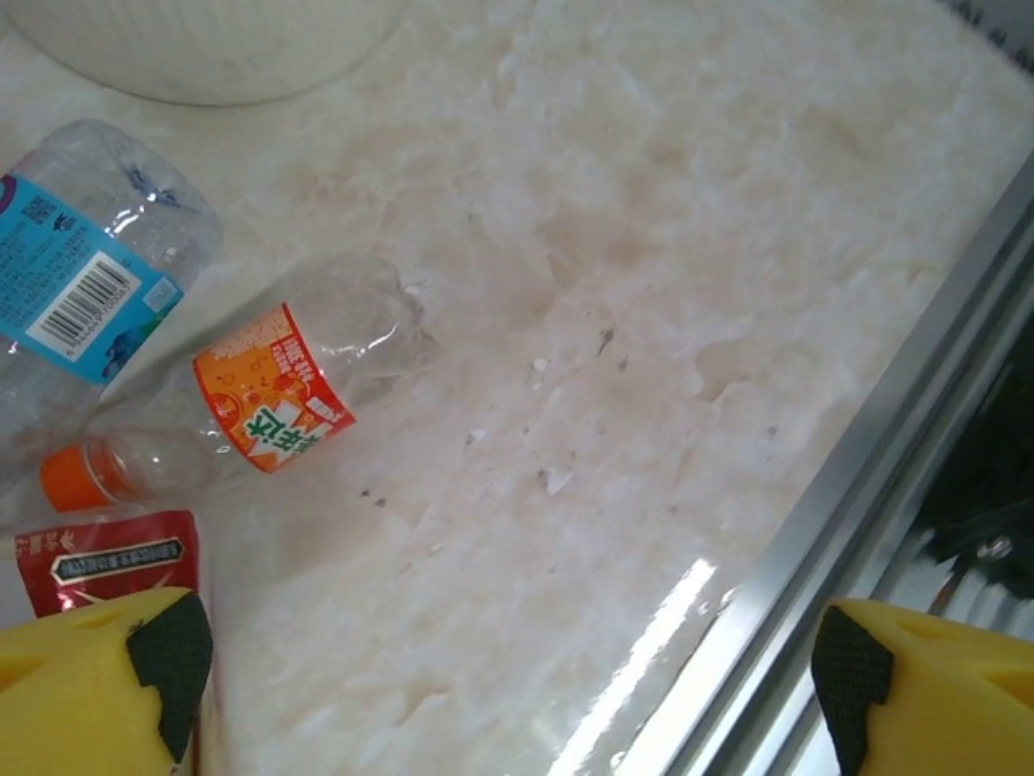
Need depth of the orange-label bottle from the camera. Answer in a sentence.
The z-distance from the camera to the orange-label bottle is 9.1 inches.

2 inches of clearance, enough for the orange-label bottle?
Yes.

